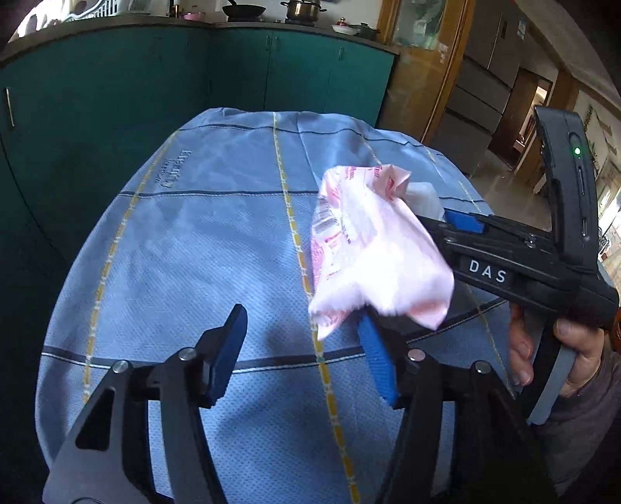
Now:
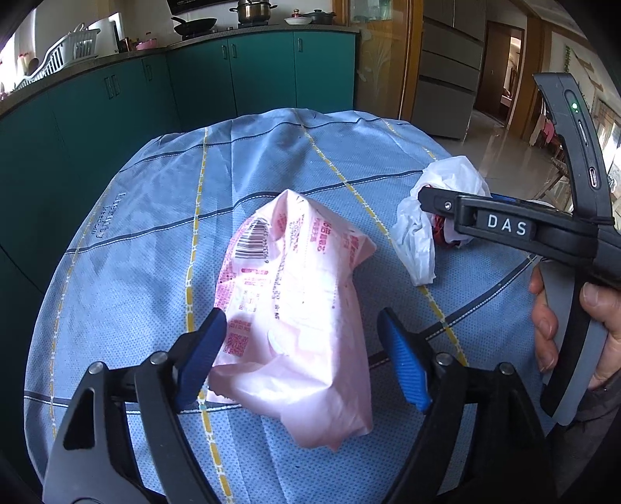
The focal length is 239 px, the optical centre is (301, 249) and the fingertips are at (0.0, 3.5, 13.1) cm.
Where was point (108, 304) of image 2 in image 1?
[192, 255]
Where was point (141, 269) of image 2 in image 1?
[234, 227]
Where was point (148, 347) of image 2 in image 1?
[262, 301]
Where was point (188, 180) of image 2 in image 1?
[265, 156]
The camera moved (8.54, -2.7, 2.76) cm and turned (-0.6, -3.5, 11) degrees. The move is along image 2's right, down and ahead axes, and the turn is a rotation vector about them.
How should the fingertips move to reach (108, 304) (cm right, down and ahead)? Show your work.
Same point in image 1: (192, 255)
Lens distortion: too large to triangulate
Depth by eye ≈ 14.1 cm
Right of the camera ≈ -15.4 cm
Down from the camera ≈ 4.4 cm
From the fingertips = (right, down, depth) − fingertips = (-15.4, 4.4, 14.1) − (0.0, 3.5, 13.1) = (-15.4, 0.9, 1.0) cm
Between the fingers? no
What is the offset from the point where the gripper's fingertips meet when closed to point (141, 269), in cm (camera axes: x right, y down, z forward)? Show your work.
Same point in image 1: (234, 227)
Lens distortion: too large to triangulate
Depth by eye ≈ 16.5 cm
Right of the camera ≈ -13.1 cm
Down from the camera ≈ 1.6 cm
From the fingertips = (right, down, depth) − fingertips = (-13.1, 1.6, 16.5) − (0.0, 3.5, 13.1) = (-13.1, -1.9, 3.4) cm
Between the fingers? no
